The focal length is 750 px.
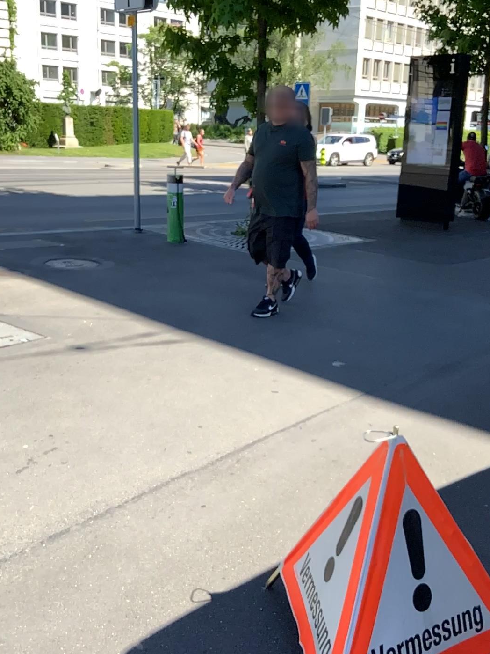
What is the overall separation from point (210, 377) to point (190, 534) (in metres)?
1.65

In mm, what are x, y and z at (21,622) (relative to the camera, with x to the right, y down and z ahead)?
(-630, 834, 2104)

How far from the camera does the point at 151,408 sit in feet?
12.1

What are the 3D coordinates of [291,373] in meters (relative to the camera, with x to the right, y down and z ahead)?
(0.27, 0.27, 4.35)

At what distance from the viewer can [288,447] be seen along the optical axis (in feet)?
11.0

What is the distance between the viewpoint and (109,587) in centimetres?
229

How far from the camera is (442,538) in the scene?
184 cm

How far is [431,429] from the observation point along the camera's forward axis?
3.66 m

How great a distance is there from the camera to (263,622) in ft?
7.05

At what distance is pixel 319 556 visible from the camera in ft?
6.20

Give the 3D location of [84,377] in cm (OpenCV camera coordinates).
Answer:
(-87, 27, 408)

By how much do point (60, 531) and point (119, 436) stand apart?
2.64ft

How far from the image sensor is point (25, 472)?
9.73 feet

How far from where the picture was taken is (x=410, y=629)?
1.76m
